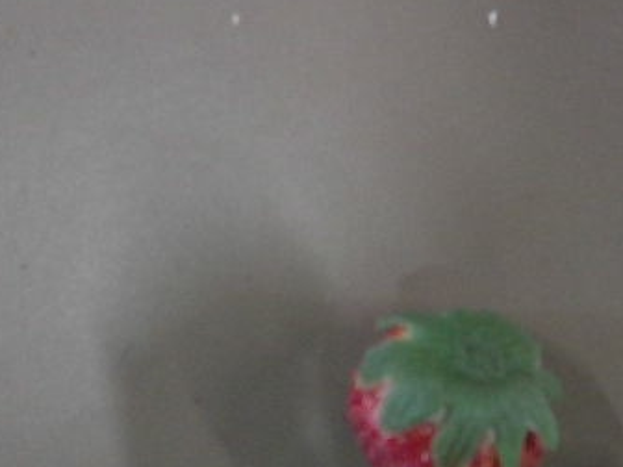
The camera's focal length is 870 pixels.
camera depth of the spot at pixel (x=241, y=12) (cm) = 13.8
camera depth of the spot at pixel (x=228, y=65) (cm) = 13.9
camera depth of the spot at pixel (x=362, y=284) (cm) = 14.4
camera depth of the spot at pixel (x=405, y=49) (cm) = 13.7
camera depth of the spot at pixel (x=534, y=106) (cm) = 13.7
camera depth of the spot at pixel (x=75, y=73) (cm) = 14.1
